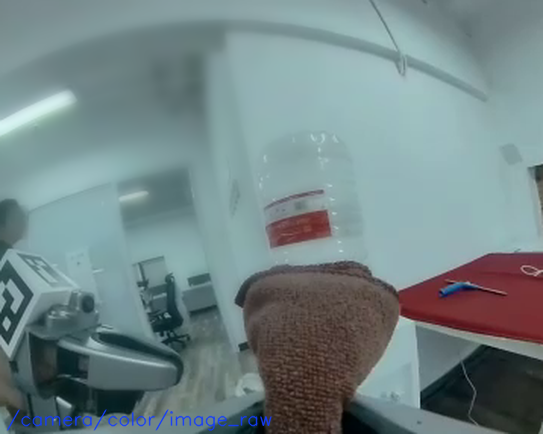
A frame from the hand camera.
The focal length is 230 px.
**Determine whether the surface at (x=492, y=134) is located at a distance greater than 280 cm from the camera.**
Nope

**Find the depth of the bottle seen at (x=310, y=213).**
Around 47.0 cm

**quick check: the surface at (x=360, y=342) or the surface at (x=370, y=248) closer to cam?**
The surface at (x=360, y=342)

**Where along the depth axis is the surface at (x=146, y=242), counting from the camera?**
Around 502.4 cm

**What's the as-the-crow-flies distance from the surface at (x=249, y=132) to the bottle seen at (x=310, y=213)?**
Around 59.0 cm

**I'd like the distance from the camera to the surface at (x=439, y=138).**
Around 124.4 cm

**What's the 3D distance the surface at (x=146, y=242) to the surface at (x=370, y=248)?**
Around 524.3 cm

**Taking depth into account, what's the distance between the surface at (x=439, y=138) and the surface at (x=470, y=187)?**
Around 41.3 cm

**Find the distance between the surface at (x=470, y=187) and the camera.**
Around 125.6 cm

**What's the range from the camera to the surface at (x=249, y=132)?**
Around 93.2 cm

